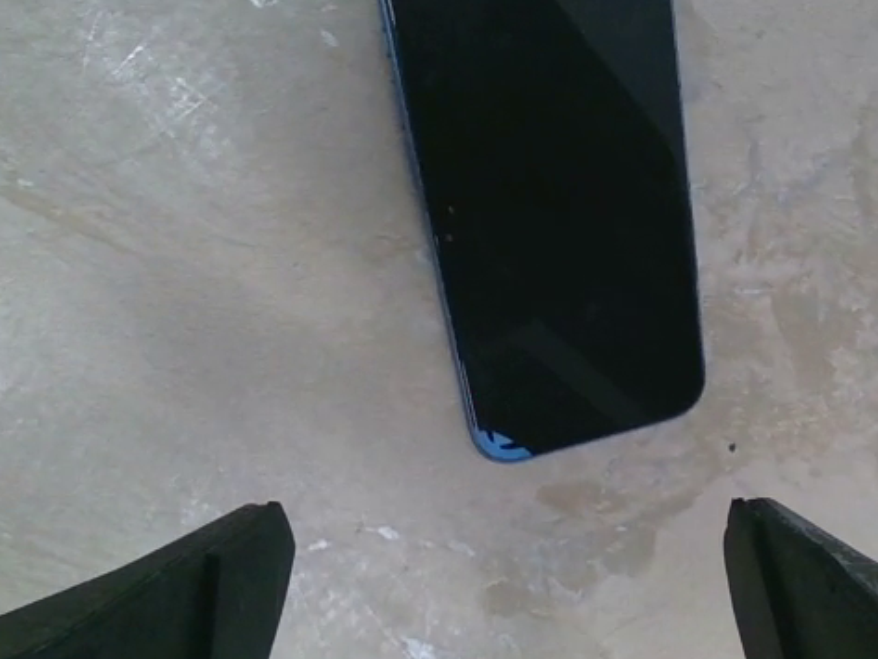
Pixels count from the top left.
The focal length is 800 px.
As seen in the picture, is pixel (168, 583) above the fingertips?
No.
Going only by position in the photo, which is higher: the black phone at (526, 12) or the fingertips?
In the photo, the black phone at (526, 12) appears higher than the fingertips.
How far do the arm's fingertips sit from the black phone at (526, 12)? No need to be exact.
That's about 12 cm.
